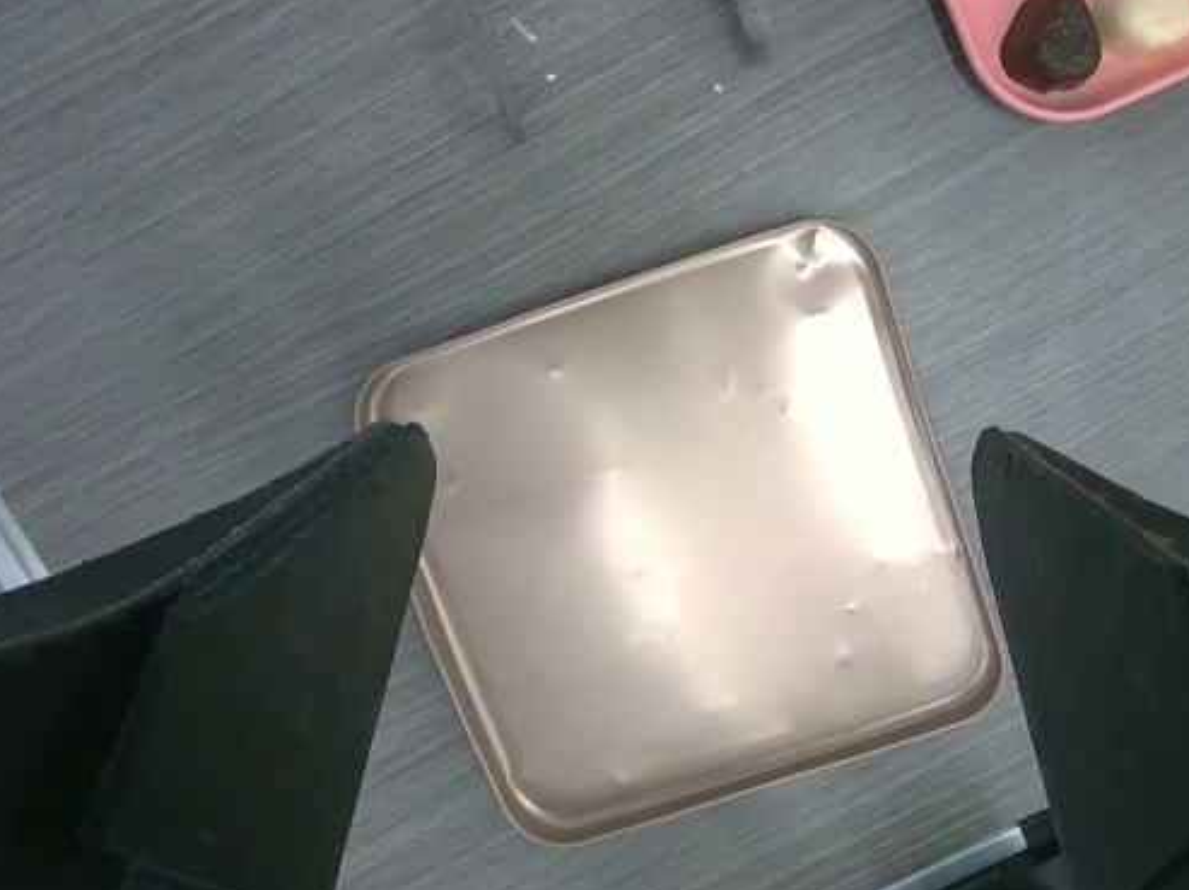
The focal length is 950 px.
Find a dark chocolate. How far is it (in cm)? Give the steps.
Position in the image: (1052, 34)
Opposite edges: (1002, 47), (1097, 31)
Apparent span = sqrt((1097 - 1002)**2 + (47 - 31)**2) = 96 px
Physical span ~ 2.9 cm
Distance = focal length * physical span / apparent span = 950 * 2.9 / 96 = 28.7 cm
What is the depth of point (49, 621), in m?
0.072
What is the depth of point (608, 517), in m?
0.331
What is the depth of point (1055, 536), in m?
0.116
